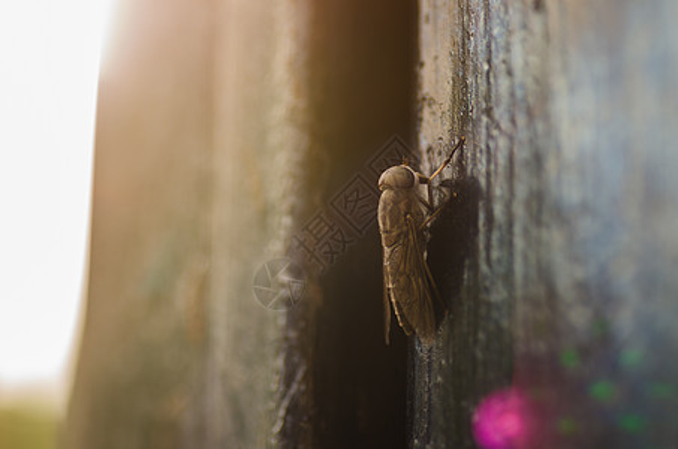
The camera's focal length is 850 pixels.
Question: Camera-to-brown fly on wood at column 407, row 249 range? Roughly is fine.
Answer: 3 inches.

